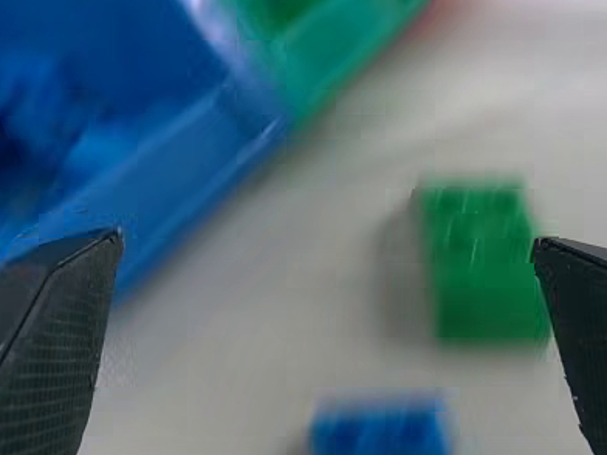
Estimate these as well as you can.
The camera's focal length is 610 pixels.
closer to viewer the blue block near (381, 441) vs the surface at (61, 438) ... The surface at (61, 438)
the surface at (137, 218) distance from lens ... 16.8 cm
sensor-to-surface at (267, 107) distance ... 19.9 cm
the surface at (404, 444) depth ... 14.3 cm
estimated 3D distance, the blue block near (381, 441) to the surface at (22, 164) ... 17.0 cm
the surface at (158, 13)-the surface at (22, 164) closer to camera ... The surface at (158, 13)
direct distance the surface at (61, 438)–the surface at (267, 107) ... 14.3 cm
